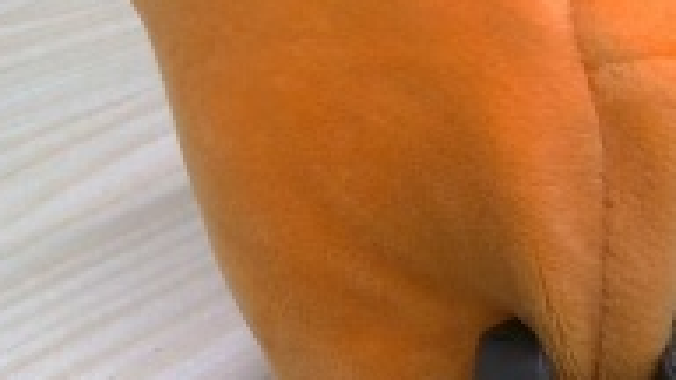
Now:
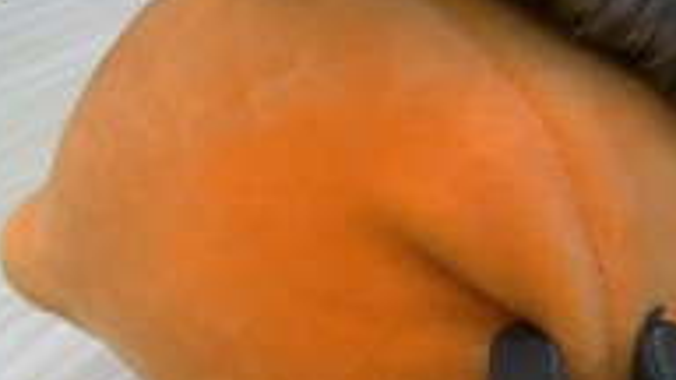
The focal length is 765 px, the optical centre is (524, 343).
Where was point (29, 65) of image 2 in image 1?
out of view
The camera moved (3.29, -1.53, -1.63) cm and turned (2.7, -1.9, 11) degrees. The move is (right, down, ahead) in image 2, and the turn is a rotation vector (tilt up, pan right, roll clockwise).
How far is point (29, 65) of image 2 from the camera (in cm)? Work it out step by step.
In image 1: out of view, so can't triangulate
Depth by eye ≈ 31.7 cm
